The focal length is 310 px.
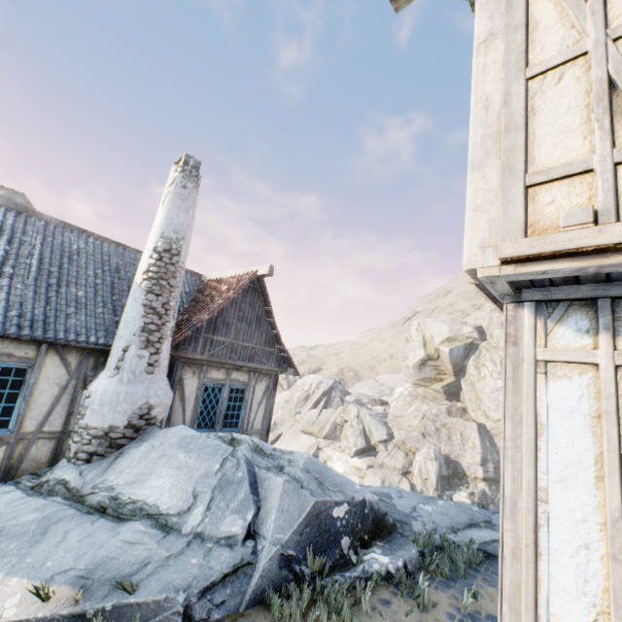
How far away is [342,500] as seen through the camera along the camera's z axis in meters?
5.56

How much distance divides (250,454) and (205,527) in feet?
5.22

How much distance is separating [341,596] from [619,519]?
3.73 metres

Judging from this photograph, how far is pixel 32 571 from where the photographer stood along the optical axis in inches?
145

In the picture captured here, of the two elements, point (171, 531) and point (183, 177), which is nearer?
point (171, 531)

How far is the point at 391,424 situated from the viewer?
106ft

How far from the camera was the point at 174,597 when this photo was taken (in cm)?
364

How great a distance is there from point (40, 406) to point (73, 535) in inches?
127

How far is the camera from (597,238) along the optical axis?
1790 millimetres

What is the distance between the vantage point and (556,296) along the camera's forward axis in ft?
7.66

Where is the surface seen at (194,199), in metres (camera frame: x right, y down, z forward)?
(-2.98, -2.86, 7.98)

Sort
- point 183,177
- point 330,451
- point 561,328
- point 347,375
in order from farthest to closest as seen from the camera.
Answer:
point 347,375, point 330,451, point 183,177, point 561,328

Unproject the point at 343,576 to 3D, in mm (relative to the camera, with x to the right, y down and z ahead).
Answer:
(505, 4127, 4828)

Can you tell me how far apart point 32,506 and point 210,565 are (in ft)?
10.1

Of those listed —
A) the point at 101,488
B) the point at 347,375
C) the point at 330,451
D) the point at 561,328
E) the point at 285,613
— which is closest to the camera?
the point at 561,328

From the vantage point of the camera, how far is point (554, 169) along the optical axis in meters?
2.05

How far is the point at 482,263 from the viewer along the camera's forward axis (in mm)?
2273

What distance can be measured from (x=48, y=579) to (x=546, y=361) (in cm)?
570

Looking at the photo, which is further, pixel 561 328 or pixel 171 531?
pixel 171 531

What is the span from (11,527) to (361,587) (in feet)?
16.3

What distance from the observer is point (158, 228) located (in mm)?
7402

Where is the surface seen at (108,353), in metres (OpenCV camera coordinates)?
(-4.79, 1.00, 7.35)

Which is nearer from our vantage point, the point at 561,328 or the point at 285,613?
the point at 561,328
